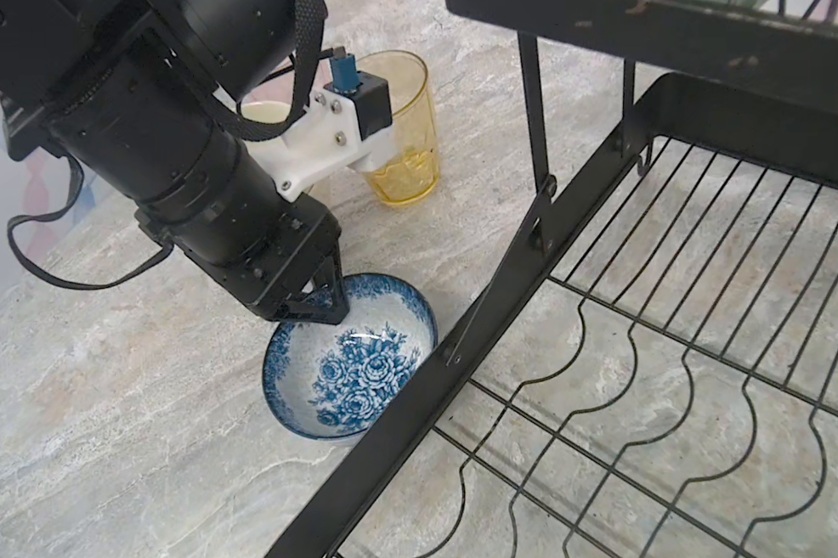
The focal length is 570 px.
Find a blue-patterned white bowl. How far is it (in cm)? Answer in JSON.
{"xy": [336, 372], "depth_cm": 39.7}
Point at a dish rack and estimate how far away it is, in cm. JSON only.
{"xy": [784, 418], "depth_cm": 32.1}
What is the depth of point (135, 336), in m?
0.494
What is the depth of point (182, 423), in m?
0.435
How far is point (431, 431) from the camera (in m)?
0.376
